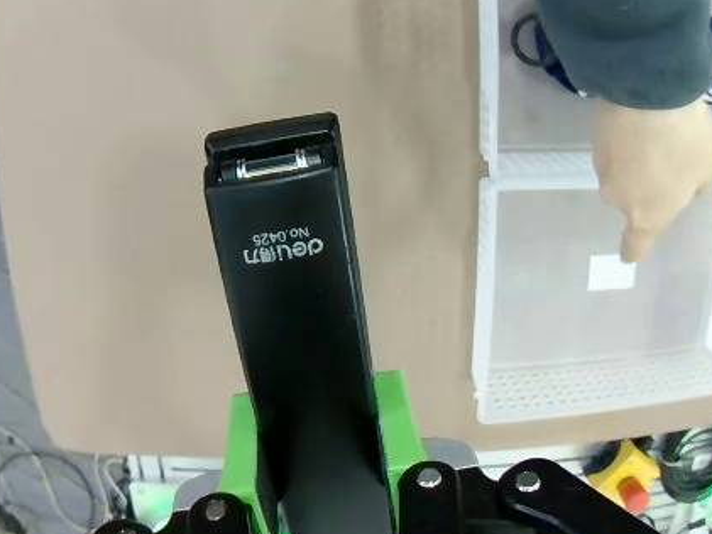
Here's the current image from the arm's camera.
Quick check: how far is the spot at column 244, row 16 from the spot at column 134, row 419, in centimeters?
about 41 centimeters
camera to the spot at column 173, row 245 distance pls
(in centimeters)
about 53 centimeters
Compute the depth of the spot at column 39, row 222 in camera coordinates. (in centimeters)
about 51 centimeters
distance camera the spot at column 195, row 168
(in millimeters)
about 507 millimeters
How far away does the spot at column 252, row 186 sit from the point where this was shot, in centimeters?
about 12 centimeters
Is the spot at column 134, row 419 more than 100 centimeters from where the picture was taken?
no
